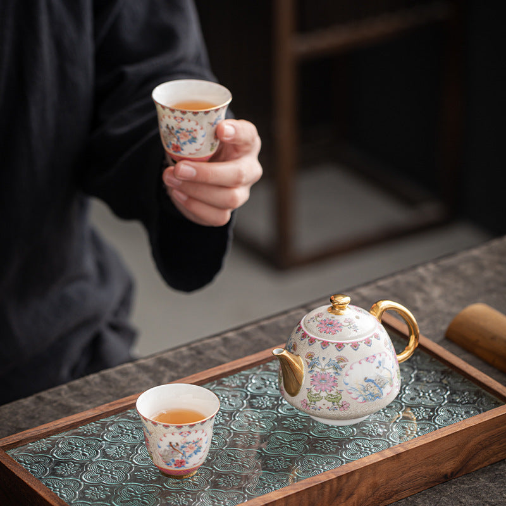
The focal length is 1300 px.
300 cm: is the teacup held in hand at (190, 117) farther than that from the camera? No.
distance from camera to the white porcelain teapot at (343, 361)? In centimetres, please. 102.8 cm.
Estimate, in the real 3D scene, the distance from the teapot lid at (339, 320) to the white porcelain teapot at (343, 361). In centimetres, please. 3.6 cm.
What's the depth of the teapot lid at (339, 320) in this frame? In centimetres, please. 104.6 cm.
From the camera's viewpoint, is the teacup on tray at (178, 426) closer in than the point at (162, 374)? Yes.
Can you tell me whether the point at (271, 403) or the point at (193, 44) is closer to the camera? The point at (271, 403).
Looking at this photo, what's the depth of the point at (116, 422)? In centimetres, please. 107.7 cm.
